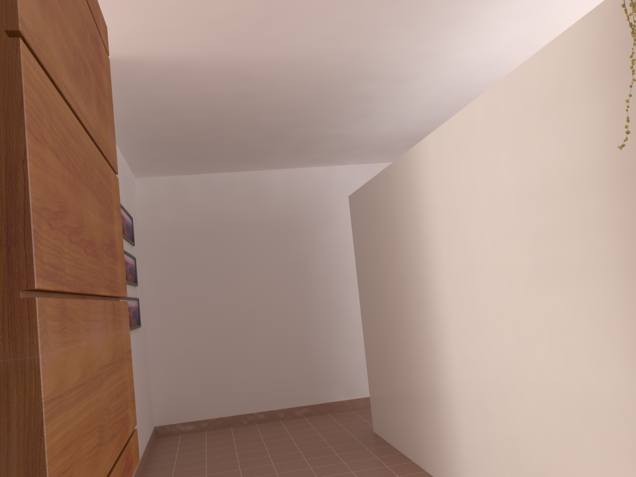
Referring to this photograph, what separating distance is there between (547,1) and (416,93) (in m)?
1.32

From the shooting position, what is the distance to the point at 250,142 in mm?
5031

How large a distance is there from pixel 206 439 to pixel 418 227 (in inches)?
119

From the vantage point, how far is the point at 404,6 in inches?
113

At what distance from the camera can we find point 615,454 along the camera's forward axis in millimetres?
1989

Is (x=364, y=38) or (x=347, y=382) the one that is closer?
(x=364, y=38)

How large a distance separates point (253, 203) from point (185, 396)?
2.00 meters

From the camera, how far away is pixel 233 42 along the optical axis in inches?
121

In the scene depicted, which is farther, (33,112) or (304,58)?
(304,58)

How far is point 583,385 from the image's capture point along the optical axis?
7.00 feet

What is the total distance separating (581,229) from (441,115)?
9.53 ft

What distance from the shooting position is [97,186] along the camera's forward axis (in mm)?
1309

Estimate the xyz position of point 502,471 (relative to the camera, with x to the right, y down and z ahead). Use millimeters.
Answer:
(855, 1085, 2801)

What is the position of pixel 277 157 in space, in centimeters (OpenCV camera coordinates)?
(-38, -76, 569)

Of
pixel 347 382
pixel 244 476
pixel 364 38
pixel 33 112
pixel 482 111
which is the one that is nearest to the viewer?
pixel 33 112

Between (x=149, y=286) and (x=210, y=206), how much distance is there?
977mm

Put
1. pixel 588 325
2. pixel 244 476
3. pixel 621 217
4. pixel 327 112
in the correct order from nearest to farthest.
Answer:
pixel 621 217 → pixel 588 325 → pixel 244 476 → pixel 327 112

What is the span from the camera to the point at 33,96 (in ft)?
2.72

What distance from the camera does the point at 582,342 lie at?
6.94 feet

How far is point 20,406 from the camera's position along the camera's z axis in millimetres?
746

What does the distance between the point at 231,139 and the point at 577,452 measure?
11.6 feet

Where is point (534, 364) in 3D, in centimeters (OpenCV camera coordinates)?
(88, 51, 244)
